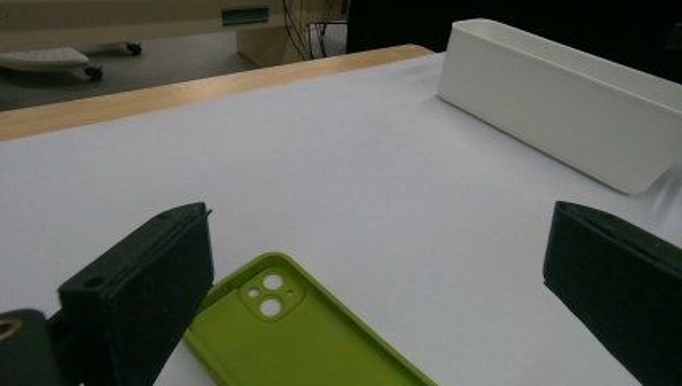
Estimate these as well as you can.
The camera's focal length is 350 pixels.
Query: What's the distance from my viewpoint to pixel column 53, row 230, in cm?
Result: Approximately 23.1 centimeters.
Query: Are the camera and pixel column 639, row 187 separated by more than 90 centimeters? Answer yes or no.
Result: No.
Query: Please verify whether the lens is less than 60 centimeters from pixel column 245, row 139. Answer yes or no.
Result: Yes.
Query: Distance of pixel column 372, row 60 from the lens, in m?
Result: Approximately 0.595 meters.
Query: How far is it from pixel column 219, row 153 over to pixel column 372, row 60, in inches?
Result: Approximately 14.7 inches.
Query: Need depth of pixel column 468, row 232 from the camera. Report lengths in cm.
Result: Approximately 28.7 centimeters.
